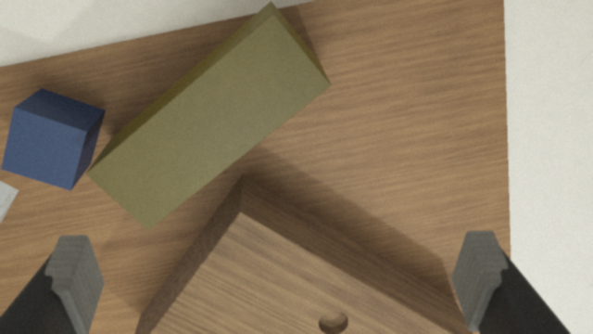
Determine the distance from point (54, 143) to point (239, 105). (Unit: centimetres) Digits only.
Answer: 9
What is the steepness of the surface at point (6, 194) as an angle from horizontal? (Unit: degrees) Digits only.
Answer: 41
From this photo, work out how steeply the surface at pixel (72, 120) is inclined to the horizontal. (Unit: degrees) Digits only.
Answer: 90
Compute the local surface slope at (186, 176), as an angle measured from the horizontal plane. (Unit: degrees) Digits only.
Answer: 0
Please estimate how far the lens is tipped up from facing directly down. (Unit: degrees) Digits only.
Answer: 24
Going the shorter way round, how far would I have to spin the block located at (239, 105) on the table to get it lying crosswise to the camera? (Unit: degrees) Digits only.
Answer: 39
